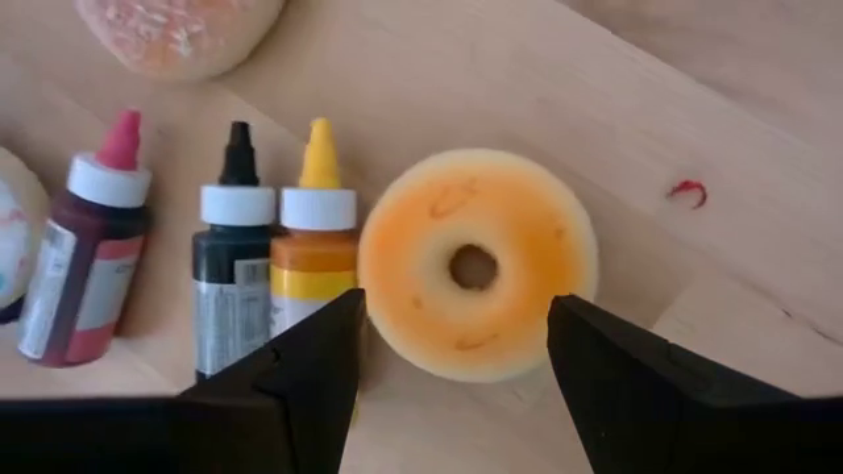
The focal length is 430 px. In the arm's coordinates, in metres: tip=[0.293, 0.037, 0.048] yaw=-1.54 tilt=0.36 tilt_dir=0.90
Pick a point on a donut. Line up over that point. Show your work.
Donut: at (476, 202)
Spot straight below the gripper: (486, 266)
Offset right in the picture ~ -0.002 m
Offset up in the picture ~ 0.025 m
Picture right, in the arm's axes = (cos(yaw), sin(yaw)) = (cos(-1.54), sin(-1.54)) = (0.031, -1.000)
Picture up, in the arm's axes = (-sin(yaw), cos(yaw)) = (1.000, 0.031)
Move = offset right * picture right + offset up * picture up = -0.002 * (0.031, -1.000) + 0.025 * (1.000, 0.031) = (0.025, 0.003) m
New position = tip + move = (0.293, 0.037) + (0.025, 0.003) = (0.318, 0.040) m
Distance to move = sqrt(0.025**2 + 0.003**2) = 0.025 m
Lined up before moving (within 0.02 m)? 0.025 >= 0.02, so no
